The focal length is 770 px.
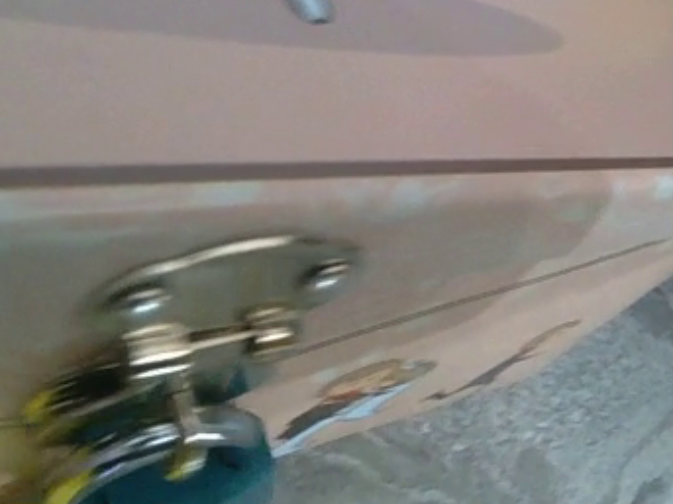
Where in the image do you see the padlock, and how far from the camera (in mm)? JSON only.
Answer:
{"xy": [173, 491], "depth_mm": 81}

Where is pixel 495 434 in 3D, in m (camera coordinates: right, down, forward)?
(0.035, 0.040, 0.166)

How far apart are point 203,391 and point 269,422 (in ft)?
0.108

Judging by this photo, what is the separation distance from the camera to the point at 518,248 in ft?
0.282

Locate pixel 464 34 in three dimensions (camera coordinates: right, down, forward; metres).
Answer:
(0.013, -0.023, 0.080)

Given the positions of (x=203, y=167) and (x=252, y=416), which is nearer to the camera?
(x=203, y=167)

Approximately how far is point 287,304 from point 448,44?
31 mm

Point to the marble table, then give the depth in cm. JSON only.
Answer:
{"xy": [634, 475], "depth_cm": 17.9}

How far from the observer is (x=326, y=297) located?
0.242 feet

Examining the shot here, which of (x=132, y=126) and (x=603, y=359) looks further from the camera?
(x=603, y=359)

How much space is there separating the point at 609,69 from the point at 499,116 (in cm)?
2.7

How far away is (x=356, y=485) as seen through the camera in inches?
5.66

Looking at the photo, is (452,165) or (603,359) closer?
(452,165)

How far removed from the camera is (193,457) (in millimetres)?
75

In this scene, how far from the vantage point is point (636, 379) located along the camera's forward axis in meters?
0.200

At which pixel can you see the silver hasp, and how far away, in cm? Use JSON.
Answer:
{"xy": [212, 302], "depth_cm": 6.5}

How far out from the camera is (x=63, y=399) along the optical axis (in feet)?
0.230

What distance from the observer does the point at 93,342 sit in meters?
0.064

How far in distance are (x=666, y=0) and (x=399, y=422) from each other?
9.3cm

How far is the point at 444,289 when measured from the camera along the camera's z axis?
8.9 centimetres

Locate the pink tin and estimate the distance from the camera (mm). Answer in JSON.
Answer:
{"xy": [381, 46], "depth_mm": 72}
